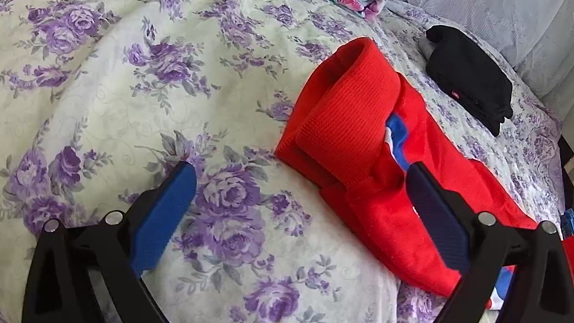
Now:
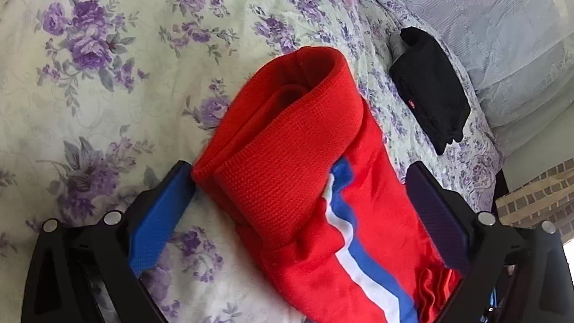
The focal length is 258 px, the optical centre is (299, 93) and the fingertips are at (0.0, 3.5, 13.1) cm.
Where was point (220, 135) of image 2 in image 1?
[293, 121]
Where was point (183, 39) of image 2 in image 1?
[243, 65]
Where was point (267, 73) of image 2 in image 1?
[317, 75]
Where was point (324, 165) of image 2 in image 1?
[379, 117]
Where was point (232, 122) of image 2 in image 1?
[300, 114]
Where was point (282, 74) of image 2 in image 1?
[329, 73]
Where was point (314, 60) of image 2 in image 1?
[349, 51]
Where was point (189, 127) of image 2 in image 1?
[264, 120]
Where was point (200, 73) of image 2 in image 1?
[264, 85]
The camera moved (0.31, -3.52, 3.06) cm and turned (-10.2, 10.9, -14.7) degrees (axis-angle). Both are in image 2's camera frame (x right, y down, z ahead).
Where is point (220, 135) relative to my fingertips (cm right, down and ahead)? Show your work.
Same point in image 1: (293, 121)
Lens distortion: small
Corrected for the turn = (293, 121) rotated by (10.2, -10.9, 14.7) degrees = (242, 67)
Disparity in y = 67 - 135 = -68 px
Pixels from centre = 67 - 93 = -26 px
Depth = (focal length * move down - pixels from centre * move ahead) / disparity = (258 * (-3.52) - (-26) * 3.06) / (-68) = (-908.16 - (-79.56)) / (-68) = -828.6 / (-68) = 12.2 cm
Right of the camera ~ -3.9 cm
Down from the camera ~ 2.0 cm
From the fingertips = (right, down, depth) - fingertips = (-3.9, 2.0, 12.2) - (0.0, 3.5, 13.1) = (-3.9, -1.5, -0.9) cm
Between the fingers? maybe
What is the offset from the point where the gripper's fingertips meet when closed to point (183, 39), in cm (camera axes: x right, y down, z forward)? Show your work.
Same point in image 1: (243, 65)
Lens distortion: too large to triangulate
Estimated depth ~ 13.5 cm
Right of the camera ~ -6.7 cm
Down from the camera ~ -3.1 cm
From the fingertips = (right, down, depth) - fingertips = (-6.7, -3.1, 13.5) - (0.0, 3.5, 13.1) = (-6.7, -6.6, 0.4) cm
Between the fingers? no
